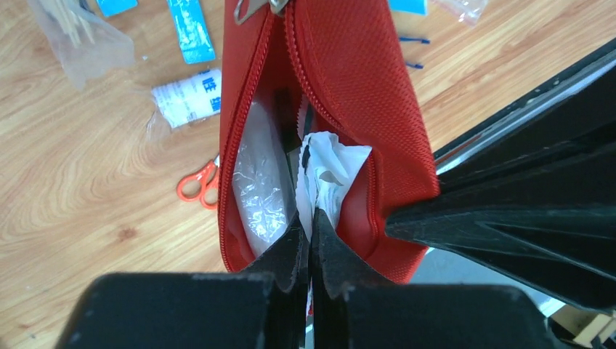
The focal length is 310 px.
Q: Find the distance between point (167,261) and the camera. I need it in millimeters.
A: 322 mm
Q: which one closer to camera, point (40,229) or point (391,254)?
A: point (391,254)
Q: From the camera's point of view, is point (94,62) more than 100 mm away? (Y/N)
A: Y
